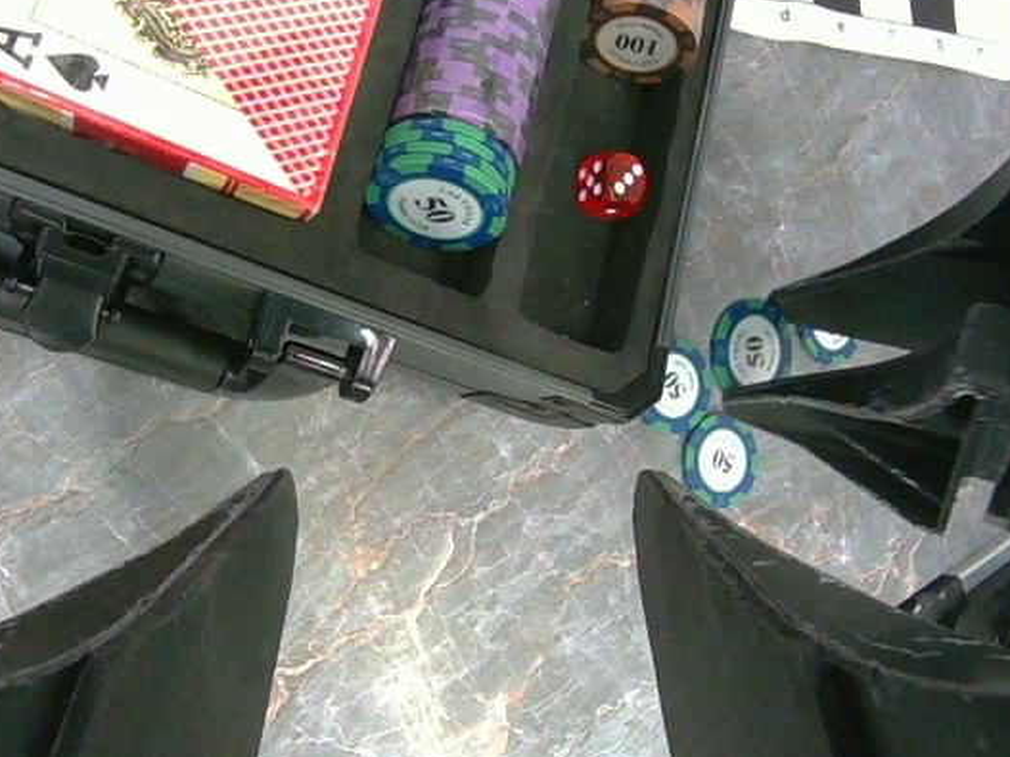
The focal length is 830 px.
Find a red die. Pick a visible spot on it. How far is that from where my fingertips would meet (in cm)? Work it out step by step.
Where the fingertips would meet: pixel (464, 491), depth: about 14.9 cm
Red die: pixel (612, 183), depth: about 26.6 cm
Forward = object depth - fingertip depth = 26.6 - 14.9 = 11.7 cm
Right of the fingertips: about 4.6 cm
Down from the fingertips: about -8.4 cm
Total distance = sqrt(forward^2 + right^2 + down^2) = sqrt(11.7^2 + 4.6^2 + (-8.4)^2) = 15.1 cm
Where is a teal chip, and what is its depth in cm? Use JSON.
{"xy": [717, 453], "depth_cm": 35.0}
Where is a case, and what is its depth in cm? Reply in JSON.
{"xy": [12, 227], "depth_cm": 19.3}
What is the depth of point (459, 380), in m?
0.255
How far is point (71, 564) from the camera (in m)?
0.243
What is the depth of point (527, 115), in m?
0.231
